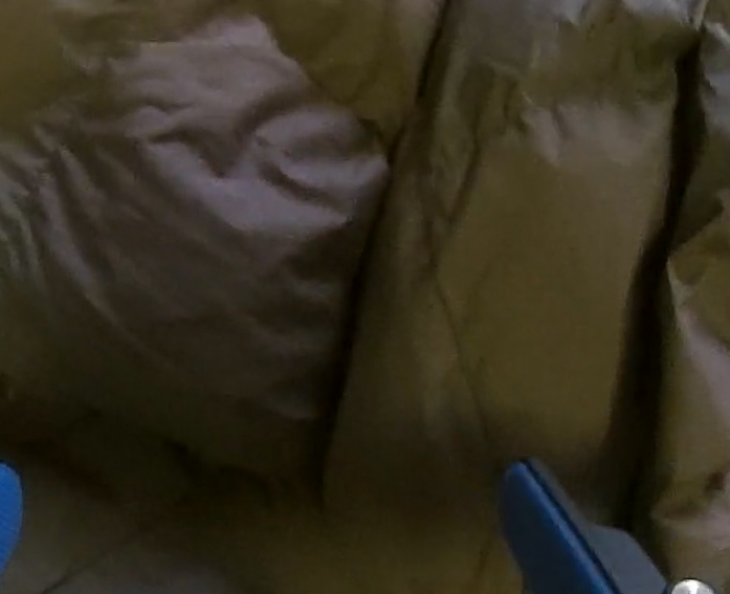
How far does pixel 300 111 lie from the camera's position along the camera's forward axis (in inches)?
6.15

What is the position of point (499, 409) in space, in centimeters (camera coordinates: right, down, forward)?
(3.0, 2.4, 13.7)

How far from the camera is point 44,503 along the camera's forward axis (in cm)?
15.6

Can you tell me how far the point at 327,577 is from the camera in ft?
0.602

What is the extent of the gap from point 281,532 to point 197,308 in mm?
77

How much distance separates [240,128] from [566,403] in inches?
3.87

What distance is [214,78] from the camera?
0.145 m

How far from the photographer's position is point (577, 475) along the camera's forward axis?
134 mm

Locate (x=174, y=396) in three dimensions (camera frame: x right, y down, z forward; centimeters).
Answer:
(-4.7, 2.5, 15.4)

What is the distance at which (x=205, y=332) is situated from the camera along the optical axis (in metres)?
0.150

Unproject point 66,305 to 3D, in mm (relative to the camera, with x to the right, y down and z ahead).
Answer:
(-69, 2, 139)

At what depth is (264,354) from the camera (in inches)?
6.18

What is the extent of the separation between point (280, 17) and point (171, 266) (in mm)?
68

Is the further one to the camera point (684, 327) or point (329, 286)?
point (329, 286)

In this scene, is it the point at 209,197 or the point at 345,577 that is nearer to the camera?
the point at 209,197

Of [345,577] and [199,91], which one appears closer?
[199,91]

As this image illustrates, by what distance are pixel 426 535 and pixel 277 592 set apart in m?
0.063

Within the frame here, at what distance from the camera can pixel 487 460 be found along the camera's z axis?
0.138 meters

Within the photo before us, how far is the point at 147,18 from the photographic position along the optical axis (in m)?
0.137

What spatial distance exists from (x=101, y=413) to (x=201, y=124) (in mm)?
83

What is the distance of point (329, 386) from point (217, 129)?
0.071 metres
